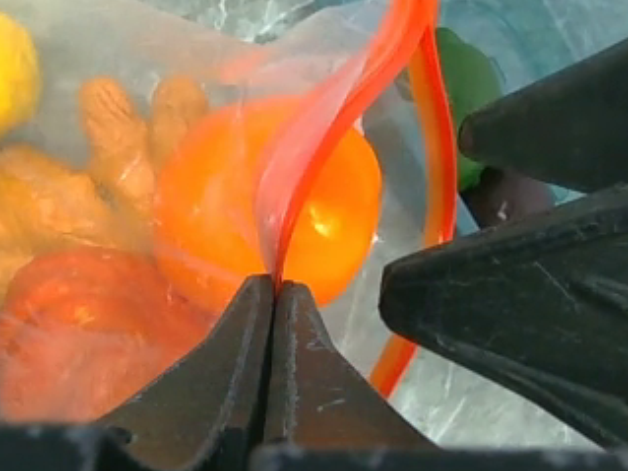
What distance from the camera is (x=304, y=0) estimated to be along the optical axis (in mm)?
411

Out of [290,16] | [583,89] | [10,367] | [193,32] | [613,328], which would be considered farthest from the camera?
[290,16]

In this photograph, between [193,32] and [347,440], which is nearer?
[347,440]

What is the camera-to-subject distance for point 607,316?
0.124 metres

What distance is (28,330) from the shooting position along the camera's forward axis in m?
0.246

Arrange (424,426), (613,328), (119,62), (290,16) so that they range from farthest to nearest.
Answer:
1. (424,426)
2. (290,16)
3. (119,62)
4. (613,328)

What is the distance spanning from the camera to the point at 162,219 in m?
0.263

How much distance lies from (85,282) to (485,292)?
157 mm

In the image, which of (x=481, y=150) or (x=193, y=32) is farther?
(x=193, y=32)

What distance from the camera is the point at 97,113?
29.5cm

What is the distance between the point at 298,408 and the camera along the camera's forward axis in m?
0.086

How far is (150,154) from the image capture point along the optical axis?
28.1 cm

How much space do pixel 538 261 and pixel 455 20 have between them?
0.369 meters

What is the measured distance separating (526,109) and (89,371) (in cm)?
15.3

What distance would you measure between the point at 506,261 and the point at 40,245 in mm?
192

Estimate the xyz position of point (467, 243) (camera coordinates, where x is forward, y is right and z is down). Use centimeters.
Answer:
(13.1, 2.6, 0.1)

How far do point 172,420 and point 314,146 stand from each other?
0.077 metres

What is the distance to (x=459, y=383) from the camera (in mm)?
456

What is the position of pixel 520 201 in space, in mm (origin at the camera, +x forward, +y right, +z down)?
(410, 110, -18)

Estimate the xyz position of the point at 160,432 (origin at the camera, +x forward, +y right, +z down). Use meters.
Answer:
(0.077, -0.015, 0.019)

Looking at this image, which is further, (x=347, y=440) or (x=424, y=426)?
(x=424, y=426)

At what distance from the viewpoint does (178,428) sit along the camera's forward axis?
7.9 centimetres

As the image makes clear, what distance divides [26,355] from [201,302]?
5.8cm
